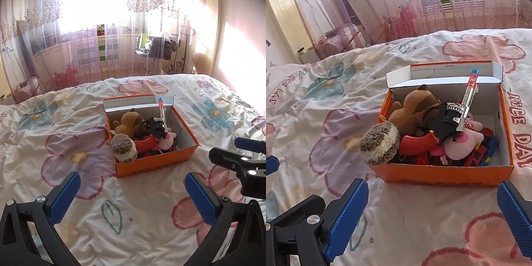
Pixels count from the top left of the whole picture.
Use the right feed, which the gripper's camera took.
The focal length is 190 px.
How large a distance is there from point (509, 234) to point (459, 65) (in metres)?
0.41

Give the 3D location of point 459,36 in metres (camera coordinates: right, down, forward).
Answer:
(0.196, -0.335, 0.567)

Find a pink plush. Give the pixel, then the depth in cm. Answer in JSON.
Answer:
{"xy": [464, 145], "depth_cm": 27.5}

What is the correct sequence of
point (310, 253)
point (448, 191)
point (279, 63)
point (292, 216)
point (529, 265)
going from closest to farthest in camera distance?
point (310, 253), point (292, 216), point (529, 265), point (448, 191), point (279, 63)

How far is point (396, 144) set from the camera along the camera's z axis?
292mm

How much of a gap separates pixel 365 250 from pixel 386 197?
108 millimetres

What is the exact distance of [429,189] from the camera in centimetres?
31.4

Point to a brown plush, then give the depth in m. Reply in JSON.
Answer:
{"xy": [413, 106], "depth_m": 0.327}

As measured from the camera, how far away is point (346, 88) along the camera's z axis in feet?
1.98

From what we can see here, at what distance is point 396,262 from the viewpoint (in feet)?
0.81

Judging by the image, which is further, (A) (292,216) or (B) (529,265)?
(B) (529,265)

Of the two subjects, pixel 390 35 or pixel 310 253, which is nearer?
pixel 310 253

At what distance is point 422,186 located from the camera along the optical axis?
324 millimetres

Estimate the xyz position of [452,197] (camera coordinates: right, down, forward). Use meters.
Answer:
(0.086, 0.108, 0.292)

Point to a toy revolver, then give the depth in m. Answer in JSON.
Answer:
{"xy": [456, 114], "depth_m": 0.284}

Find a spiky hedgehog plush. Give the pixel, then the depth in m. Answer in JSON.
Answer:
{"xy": [381, 143], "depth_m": 0.272}

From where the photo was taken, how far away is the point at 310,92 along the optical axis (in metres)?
0.66

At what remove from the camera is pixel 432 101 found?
0.33 metres

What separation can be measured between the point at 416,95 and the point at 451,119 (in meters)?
0.08

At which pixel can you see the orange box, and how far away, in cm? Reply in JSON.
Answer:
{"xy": [445, 175], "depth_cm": 27.1}

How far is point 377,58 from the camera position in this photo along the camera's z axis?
2.085 feet

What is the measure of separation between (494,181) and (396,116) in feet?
0.66
